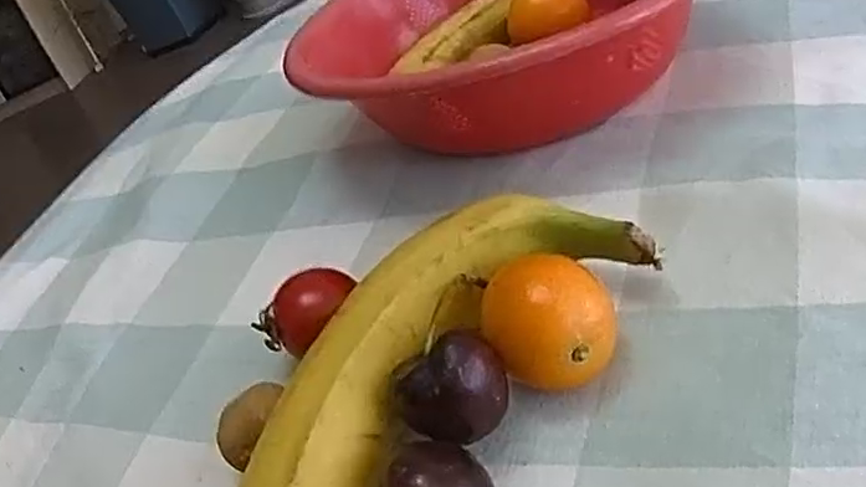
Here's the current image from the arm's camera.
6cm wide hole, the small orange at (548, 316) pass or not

yes

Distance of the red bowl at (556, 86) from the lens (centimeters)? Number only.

25.7

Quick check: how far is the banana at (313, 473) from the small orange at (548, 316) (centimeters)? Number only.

7.0

